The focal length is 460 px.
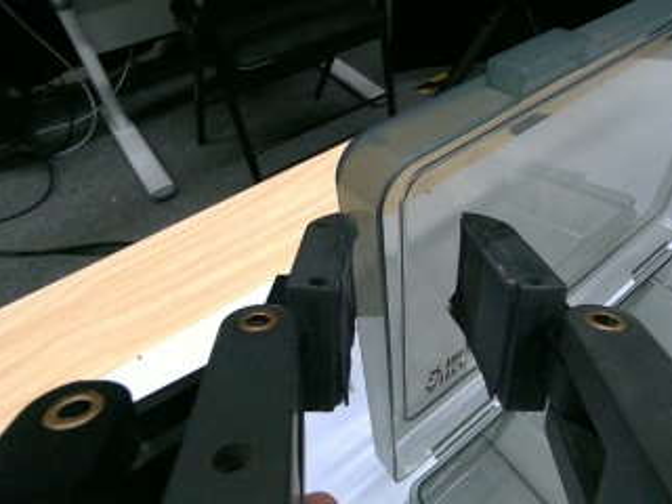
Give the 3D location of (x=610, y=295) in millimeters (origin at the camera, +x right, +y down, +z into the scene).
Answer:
(126, 20, 199)

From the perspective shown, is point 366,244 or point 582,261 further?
point 582,261

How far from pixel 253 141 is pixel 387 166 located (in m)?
1.44

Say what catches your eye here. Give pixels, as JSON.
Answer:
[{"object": "clear box lid", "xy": [561, 179]}]

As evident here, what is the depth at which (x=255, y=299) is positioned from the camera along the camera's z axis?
10.20 inches

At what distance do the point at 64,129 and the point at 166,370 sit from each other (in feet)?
5.16

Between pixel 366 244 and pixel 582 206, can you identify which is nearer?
pixel 366 244

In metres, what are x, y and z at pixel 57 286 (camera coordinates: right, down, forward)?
(-0.173, 0.022, 0.300)

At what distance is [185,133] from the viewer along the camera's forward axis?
1.49 meters

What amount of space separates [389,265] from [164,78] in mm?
1831

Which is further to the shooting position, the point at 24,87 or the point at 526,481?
the point at 24,87

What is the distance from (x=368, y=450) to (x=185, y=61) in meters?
1.86

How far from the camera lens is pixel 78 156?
56.52 inches

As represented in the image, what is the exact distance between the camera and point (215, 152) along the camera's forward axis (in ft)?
4.67

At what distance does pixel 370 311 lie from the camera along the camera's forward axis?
0.11m

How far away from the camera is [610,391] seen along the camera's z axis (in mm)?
54

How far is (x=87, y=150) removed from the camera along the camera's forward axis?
1454mm

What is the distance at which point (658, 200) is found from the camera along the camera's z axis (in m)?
0.20
